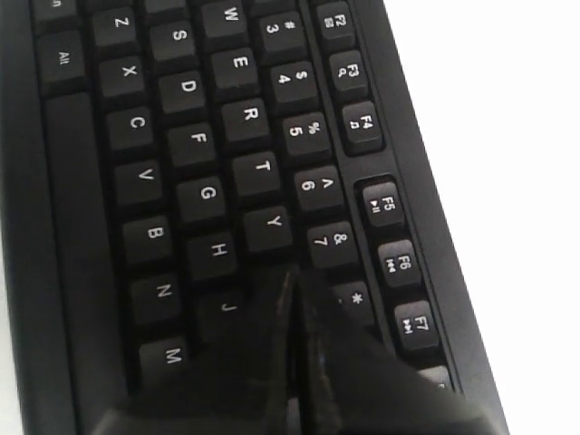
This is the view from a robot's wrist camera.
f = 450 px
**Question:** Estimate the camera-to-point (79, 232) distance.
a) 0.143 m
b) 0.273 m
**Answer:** a

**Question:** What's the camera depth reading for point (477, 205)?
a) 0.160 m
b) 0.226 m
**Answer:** a

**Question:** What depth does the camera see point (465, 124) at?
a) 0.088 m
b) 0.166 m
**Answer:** b

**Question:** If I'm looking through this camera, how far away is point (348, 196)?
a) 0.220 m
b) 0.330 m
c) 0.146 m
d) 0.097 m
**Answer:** c

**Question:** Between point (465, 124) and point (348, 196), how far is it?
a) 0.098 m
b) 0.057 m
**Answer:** b

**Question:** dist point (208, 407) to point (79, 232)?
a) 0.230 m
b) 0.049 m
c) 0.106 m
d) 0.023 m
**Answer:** c

